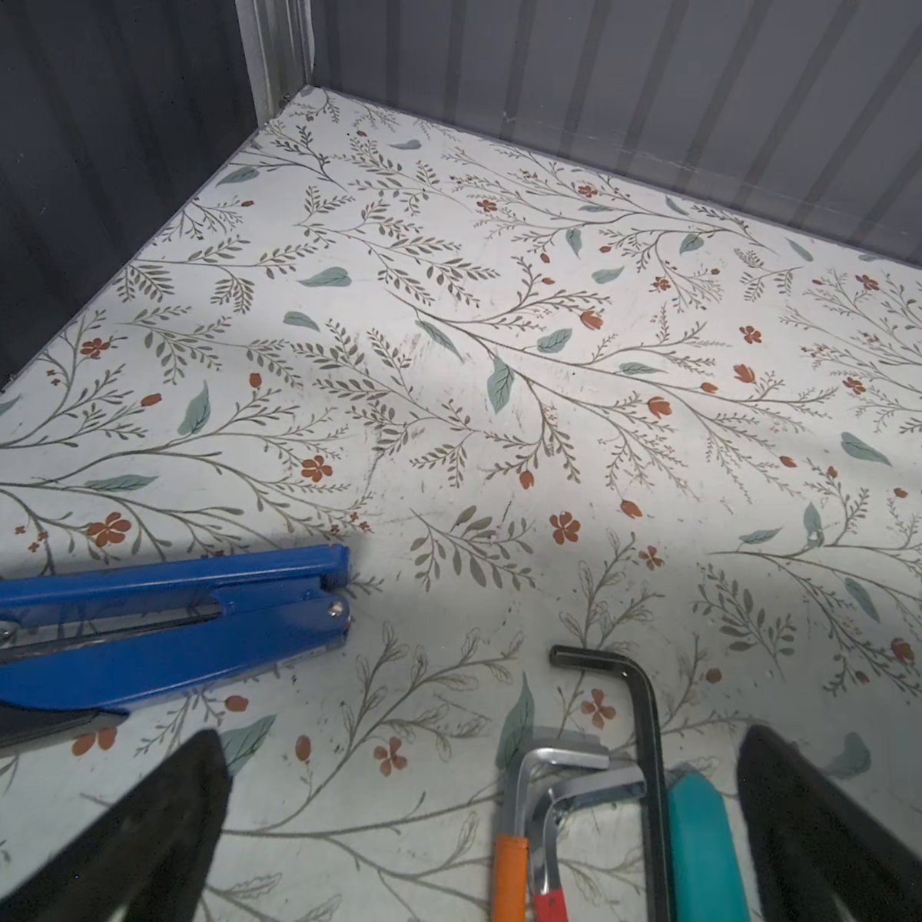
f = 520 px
[request] Is the teal plastic knife handle at (707, 869) less than 8 cm from the gripper's fingertips?
[reply] no
[request] What's the left-right separation from the fingertips to the blue stapler at (266, 609)? Reply in plain English.
[reply] The lateral offset of the blue stapler at (266, 609) from the gripper fingertips is 7.9 cm left.
[request] How deep is the blue stapler at (266, 609) relative to the fingertips, in the gripper's pointing direction? Reply in plain English.
[reply] Along the gripper's pointing direction, the blue stapler at (266, 609) lies ahead of the fingertips by 9.2 cm.
